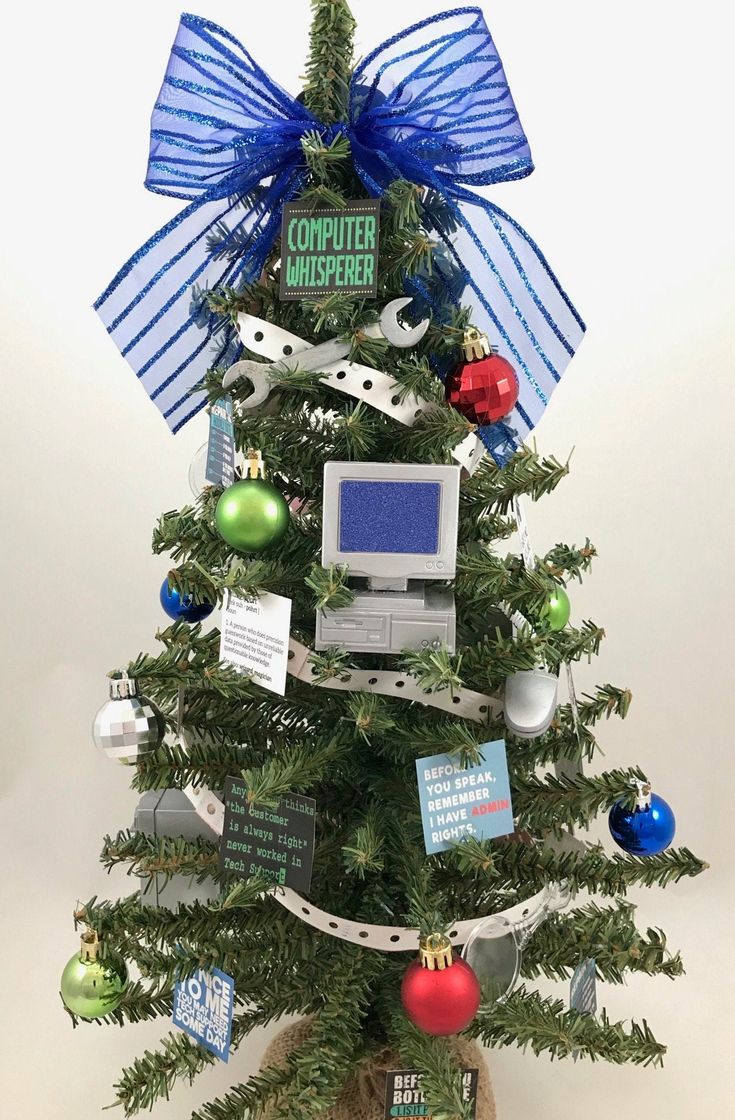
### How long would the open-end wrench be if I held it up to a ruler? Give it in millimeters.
90 mm

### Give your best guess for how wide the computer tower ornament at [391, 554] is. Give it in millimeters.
56 mm

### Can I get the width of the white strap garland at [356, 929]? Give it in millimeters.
9 mm

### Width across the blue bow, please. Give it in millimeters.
168 mm

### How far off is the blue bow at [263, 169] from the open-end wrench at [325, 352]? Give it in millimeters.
90 mm

